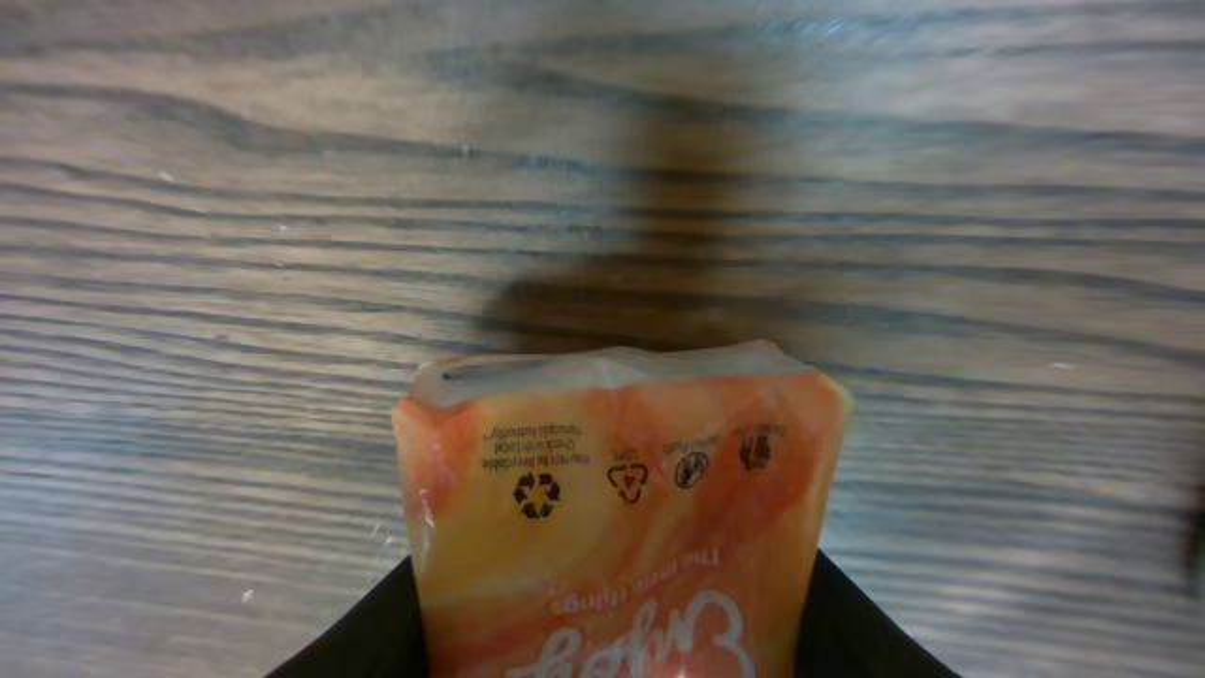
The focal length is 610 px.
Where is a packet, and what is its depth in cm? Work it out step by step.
Location: (616, 469)
Opposite edges: (405, 510), (823, 510)
Size in pixels = 823 - 405 = 418 px
Real size ≈ 4.7 cm
Distance = focal length * real size / size in pixels = 610 * 4.7 / 418 = 6.9 cm
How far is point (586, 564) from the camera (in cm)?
6.7
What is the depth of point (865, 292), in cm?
10.3
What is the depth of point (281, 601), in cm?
14.6
